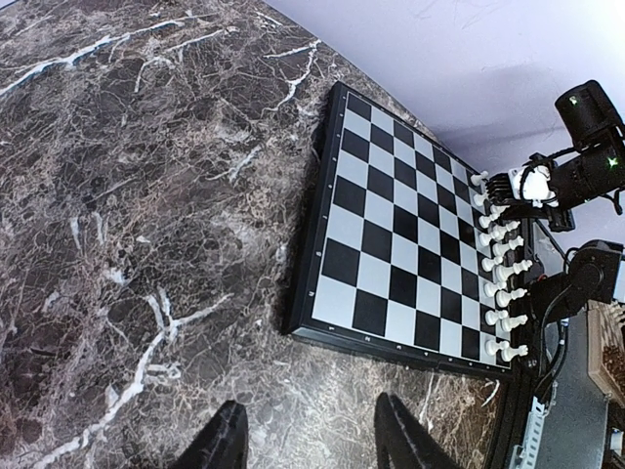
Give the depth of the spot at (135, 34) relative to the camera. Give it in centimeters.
Depth: 26.5 cm.
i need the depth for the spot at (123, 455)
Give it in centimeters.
14.7 cm or so.
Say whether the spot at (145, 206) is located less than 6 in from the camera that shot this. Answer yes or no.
no
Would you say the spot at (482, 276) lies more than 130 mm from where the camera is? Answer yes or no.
yes
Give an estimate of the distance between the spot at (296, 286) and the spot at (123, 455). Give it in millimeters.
Just about 160 mm.
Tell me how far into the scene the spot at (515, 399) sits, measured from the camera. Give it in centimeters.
It's about 31.6 cm away.
